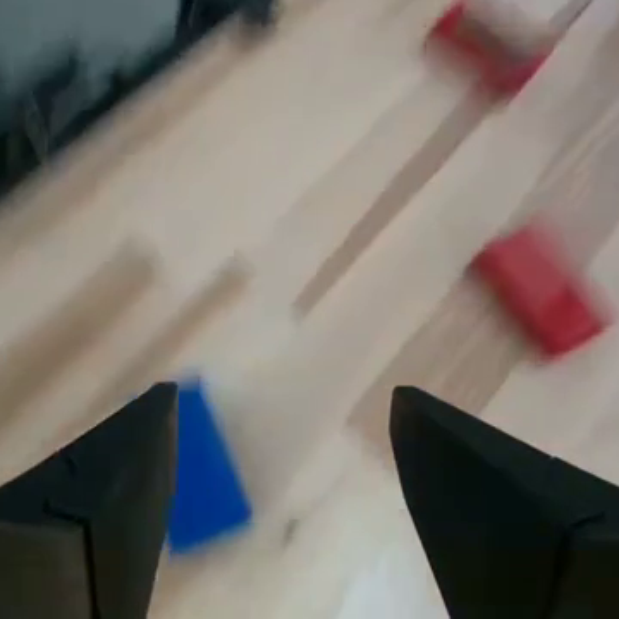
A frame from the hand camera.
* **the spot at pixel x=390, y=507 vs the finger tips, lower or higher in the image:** lower
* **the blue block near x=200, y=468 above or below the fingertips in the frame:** below
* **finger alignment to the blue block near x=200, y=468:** left: 25 millimeters; down: 84 millimeters
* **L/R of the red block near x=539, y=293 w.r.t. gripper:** right
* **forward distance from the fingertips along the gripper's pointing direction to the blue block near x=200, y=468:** 94 millimeters
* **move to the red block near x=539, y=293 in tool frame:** right: 138 millimeters; down: 31 millimeters; forward: 161 millimeters
